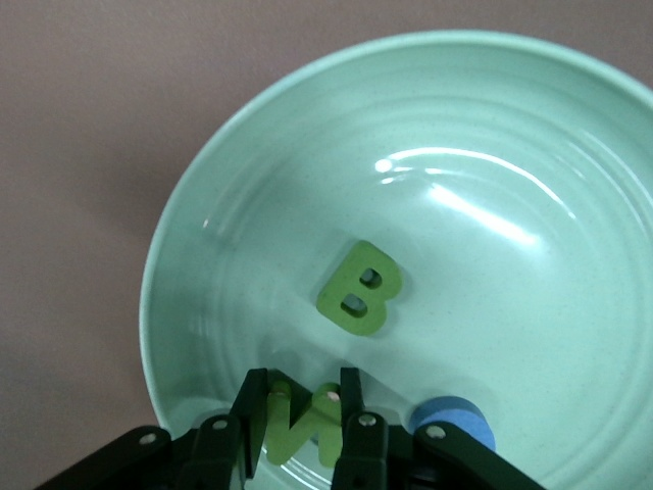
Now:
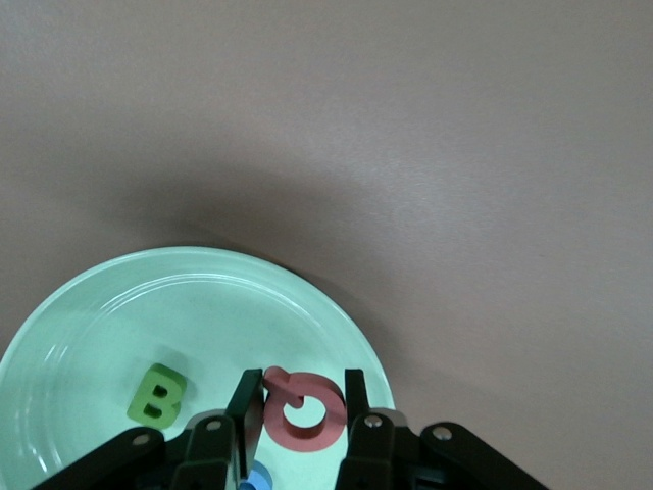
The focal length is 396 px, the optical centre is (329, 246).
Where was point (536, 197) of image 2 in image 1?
out of view
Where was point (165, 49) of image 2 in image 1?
out of view
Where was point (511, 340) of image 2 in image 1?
out of view
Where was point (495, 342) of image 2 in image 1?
out of view
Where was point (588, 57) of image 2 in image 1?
out of view
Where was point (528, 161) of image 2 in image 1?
out of view
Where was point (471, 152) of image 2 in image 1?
out of view
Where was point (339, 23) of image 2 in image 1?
out of view
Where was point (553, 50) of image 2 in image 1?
out of view
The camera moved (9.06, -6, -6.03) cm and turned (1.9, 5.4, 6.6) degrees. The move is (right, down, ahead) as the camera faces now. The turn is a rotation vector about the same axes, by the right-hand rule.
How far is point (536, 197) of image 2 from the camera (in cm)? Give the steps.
Match in image 1: out of view, so can't triangulate
Estimated depth ≈ 20.2 cm
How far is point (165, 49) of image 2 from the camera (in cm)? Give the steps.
Match in image 1: out of view, so can't triangulate
Estimated depth ≈ 18.6 cm
